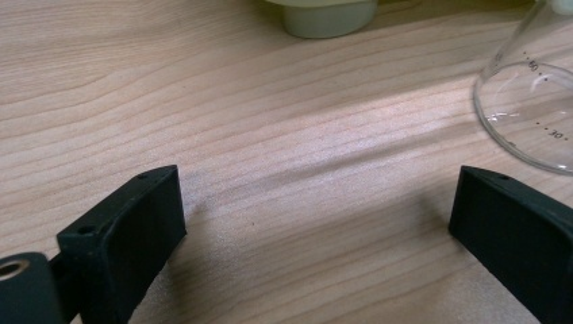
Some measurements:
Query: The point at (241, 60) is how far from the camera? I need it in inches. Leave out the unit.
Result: 7.6
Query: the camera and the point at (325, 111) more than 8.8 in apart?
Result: Nope
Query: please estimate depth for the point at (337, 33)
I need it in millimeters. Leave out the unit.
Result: 201
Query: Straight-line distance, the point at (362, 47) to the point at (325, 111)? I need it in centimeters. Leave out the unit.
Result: 6.4
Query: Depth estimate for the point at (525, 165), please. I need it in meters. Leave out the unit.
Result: 0.156
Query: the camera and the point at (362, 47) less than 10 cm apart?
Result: Nope
